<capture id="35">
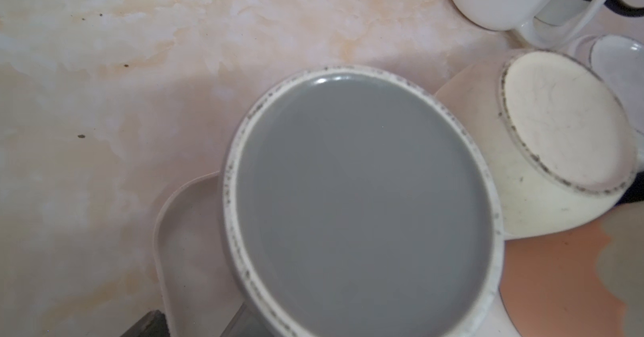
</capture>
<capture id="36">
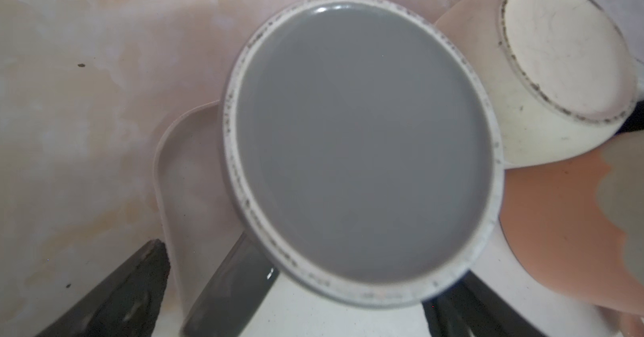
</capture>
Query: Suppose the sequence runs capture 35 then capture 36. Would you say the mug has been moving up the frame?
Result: Yes
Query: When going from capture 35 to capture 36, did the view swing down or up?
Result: Down
